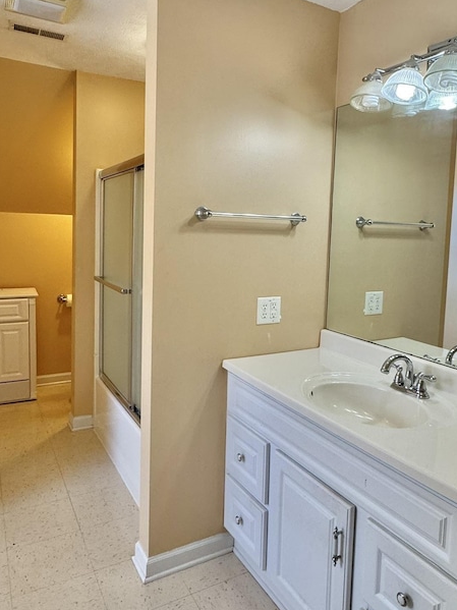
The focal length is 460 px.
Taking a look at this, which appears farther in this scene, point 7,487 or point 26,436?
point 26,436

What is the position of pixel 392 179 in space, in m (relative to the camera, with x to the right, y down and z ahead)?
(0.70, -0.54, 1.89)

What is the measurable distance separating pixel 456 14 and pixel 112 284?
2178 mm

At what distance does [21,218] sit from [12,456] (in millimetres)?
1978

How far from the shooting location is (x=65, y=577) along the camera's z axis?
196 centimetres

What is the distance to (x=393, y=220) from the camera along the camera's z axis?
6.25ft

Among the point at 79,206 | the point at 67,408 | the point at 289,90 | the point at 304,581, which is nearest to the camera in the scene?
the point at 304,581

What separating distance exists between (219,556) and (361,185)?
1727mm

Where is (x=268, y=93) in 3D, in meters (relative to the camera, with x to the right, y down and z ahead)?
(0.17, -0.89, 1.85)

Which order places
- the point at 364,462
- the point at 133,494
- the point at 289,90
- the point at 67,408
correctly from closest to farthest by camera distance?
1. the point at 364,462
2. the point at 289,90
3. the point at 133,494
4. the point at 67,408

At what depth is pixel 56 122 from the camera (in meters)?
3.19

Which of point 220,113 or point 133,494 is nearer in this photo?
point 220,113

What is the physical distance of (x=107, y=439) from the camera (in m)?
2.98

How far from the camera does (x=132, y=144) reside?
311 centimetres

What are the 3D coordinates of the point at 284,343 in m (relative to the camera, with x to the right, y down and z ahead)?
(0.26, 0.17, 2.07)

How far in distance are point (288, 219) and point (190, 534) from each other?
4.53 feet

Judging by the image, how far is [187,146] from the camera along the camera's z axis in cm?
173

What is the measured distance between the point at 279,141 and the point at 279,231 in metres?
0.39

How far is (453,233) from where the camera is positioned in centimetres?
164

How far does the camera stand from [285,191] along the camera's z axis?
195 centimetres

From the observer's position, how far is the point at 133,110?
10.1 feet

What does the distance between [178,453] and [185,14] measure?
5.59 feet

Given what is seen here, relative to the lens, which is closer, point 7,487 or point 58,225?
point 7,487
